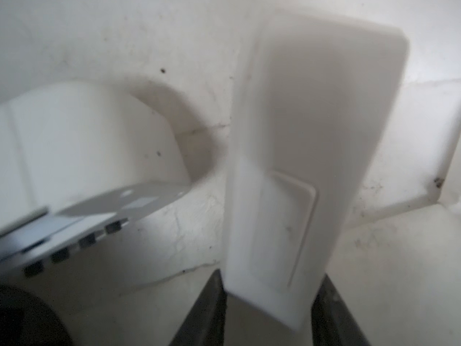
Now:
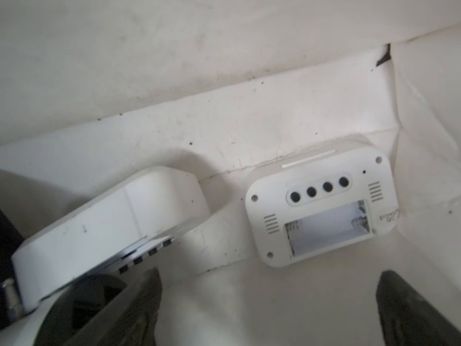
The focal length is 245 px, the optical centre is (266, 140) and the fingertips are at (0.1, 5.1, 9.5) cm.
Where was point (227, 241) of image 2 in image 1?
[214, 229]
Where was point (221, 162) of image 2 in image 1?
[211, 109]
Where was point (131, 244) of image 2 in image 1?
[21, 221]
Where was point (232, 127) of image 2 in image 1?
[229, 51]
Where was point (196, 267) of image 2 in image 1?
[164, 266]
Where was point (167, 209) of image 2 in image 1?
[100, 156]
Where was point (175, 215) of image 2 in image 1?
[118, 170]
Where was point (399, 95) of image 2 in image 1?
out of view
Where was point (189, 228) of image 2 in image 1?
[154, 206]
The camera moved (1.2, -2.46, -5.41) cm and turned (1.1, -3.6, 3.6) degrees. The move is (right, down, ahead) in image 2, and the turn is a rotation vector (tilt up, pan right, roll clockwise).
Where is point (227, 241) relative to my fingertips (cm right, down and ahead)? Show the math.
Same point in image 1: (214, 229)
Lens distortion: small, but non-square pixels can throw off triangulation
Estimated depth ≈ 16.0 cm
Right of the camera ≈ -2.6 cm
Down from the camera ≈ 6.2 cm
Offset = (right, down, depth) − fingertips = (-2.6, 6.2, 16.0) − (0.1, 5.1, 9.5) = (-2.7, 1.1, 6.5) cm
Would the fingertips close on that exact spot? no
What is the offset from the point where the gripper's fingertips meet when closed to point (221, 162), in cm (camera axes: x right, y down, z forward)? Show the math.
Same point in image 1: (211, 109)
Lens distortion: small
With the camera's turn undone = (211, 109) rotated by (-1.1, 3.6, -3.6) degrees = (225, 117)
Disparity in y = 117 − 162 = -45 px
Pixels from centre = 117 − 140 = -23 px
Depth = (focal length × move down − pixels from centre × move ahead) ÷ disparity = (245 × (-2.46) − (-23) × (-5.41)) ÷ (-45) = (-602.7 − 124.43) ÷ (-45) = -727.13 ÷ (-45) = 16.2 cm
Right of the camera = (x − centre x) × depth ÷ focal length = (221 − 266) × 16.2 ÷ 245 = -3.0 cm
Down from the camera = (y − centre y) × depth ÷ focal length = (162 − 140) × 16.2 ÷ 245 = 1.5 cm
Offset = (right, down, depth) − fingertips = (-3.0, 1.5, 16.2) − (0.1, 5.1, 9.5) = (-3.1, -3.6, 6.7) cm
Would the fingertips close on that exact spot? no
